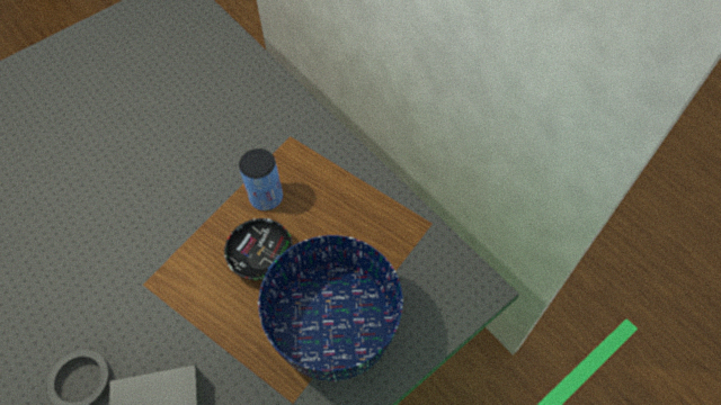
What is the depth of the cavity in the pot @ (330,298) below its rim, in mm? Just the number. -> 102
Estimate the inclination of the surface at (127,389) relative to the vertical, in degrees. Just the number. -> 90
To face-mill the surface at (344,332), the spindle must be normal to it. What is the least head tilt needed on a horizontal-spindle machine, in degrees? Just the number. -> 90
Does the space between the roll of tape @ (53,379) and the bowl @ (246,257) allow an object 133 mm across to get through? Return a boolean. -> true
